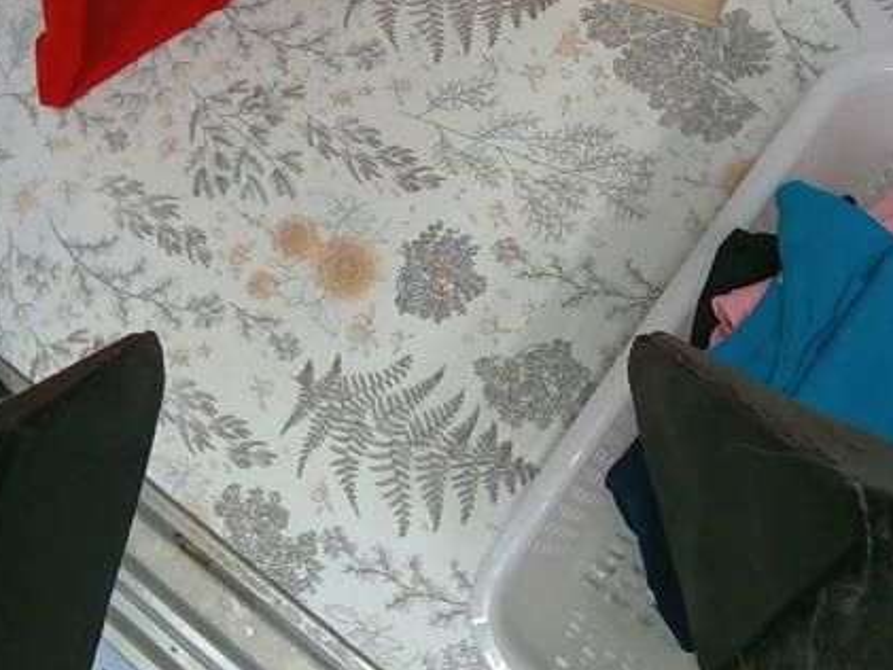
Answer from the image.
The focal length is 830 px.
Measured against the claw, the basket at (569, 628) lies right.
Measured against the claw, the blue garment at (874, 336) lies right.
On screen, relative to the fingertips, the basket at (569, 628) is lower.
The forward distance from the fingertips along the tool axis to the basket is 0.036 m.
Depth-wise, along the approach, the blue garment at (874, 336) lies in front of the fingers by 0.113 m.
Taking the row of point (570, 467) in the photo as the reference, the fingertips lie above it.
